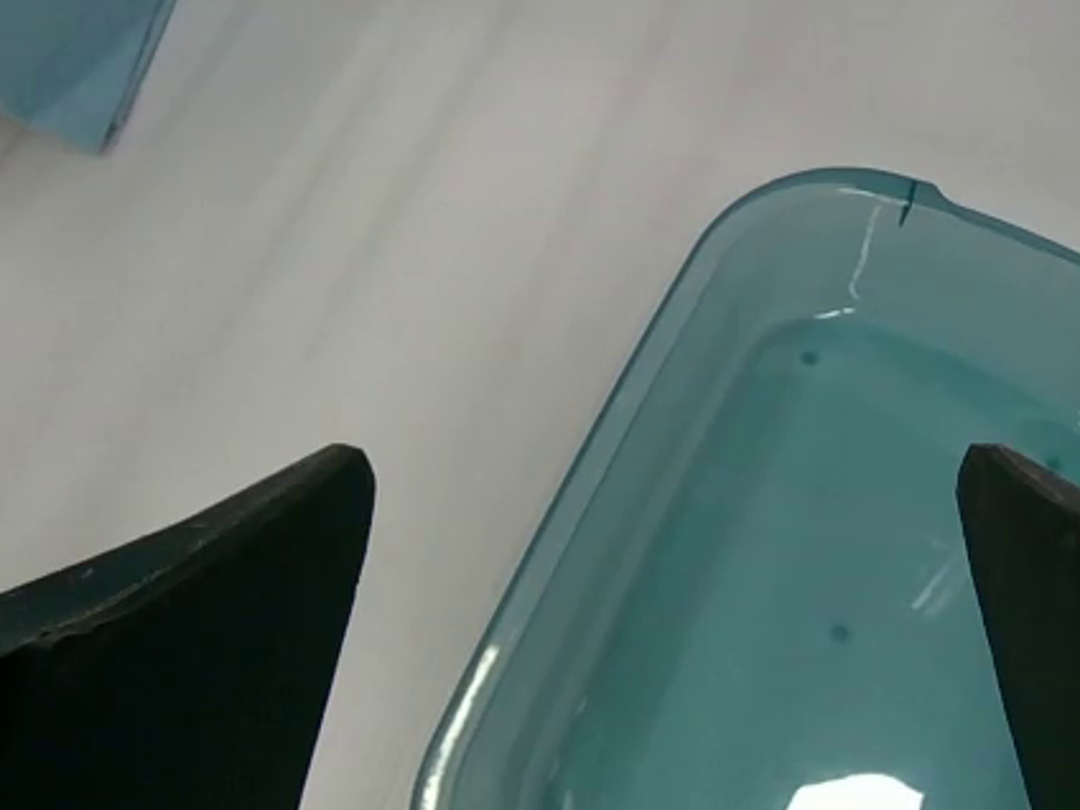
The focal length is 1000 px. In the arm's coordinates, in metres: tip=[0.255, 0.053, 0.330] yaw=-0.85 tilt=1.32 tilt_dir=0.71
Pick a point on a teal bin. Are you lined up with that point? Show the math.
Teal bin: pixel (724, 717)
Spot straight below the gripper: (658, 691)
Offset right in the image ≈ 0.029 m
Offset up in the image ≈ -0.011 m
Image right, in the arm's axes = (cos(yaw), sin(yaw)) = (cos(-0.85), sin(-0.85)) = (0.660, -0.751)
Image up, in the arm's axes = (-sin(yaw), cos(yaw)) = (0.751, 0.660)
Move = offset right × image right + offset up × image up = 0.029 × (0.660, -0.751) + (-0.011) × (0.751, 0.660) = (0.011, -0.029) m
New position = tip + move = (0.255, 0.053) + (0.011, -0.029) = (0.266, 0.024) m
Distance to move = √(0.011² + (-0.029)²) = 0.031 m
Lined up (within 0.02 m)? 0.031 ≥ 0.02, so no
